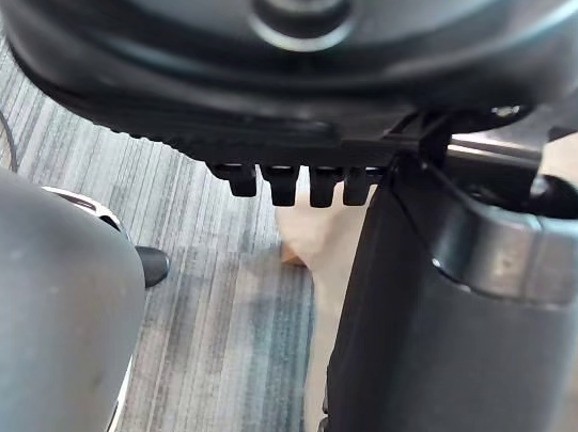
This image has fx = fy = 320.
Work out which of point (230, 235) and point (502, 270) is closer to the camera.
Point (502, 270)

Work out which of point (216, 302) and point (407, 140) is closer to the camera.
Point (407, 140)

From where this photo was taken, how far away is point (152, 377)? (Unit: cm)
About 50.9 cm

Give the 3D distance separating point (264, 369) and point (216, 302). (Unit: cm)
About 13.9 cm

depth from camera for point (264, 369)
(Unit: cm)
About 53.8 cm

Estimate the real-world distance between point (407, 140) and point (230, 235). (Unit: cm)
About 53.1 cm

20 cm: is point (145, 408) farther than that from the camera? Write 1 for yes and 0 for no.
1

